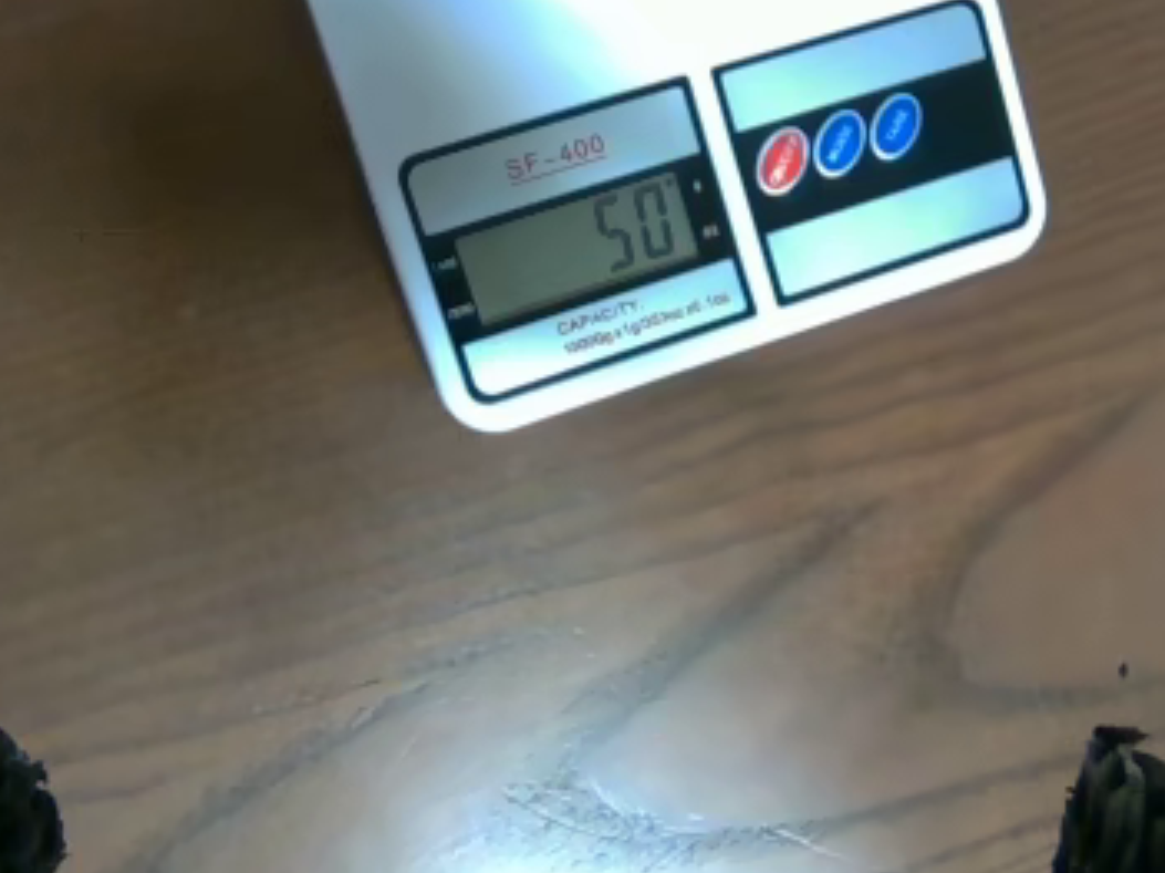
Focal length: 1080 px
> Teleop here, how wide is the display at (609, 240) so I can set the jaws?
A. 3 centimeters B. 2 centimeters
B. 2 centimeters
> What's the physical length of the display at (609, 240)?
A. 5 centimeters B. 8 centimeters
A. 5 centimeters
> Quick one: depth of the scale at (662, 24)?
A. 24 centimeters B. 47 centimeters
A. 24 centimeters
